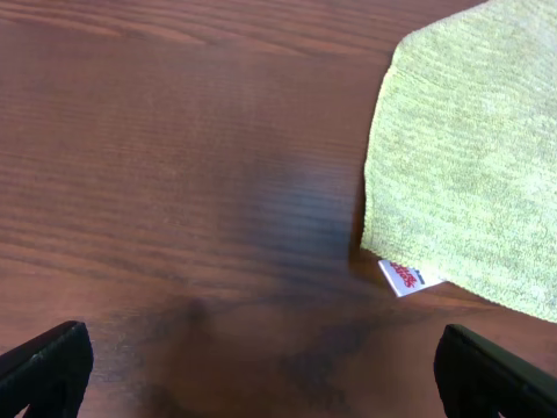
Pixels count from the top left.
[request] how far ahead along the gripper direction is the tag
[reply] approx. 3.6 inches
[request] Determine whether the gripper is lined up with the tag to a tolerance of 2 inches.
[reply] no
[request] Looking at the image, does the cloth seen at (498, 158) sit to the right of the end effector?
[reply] yes
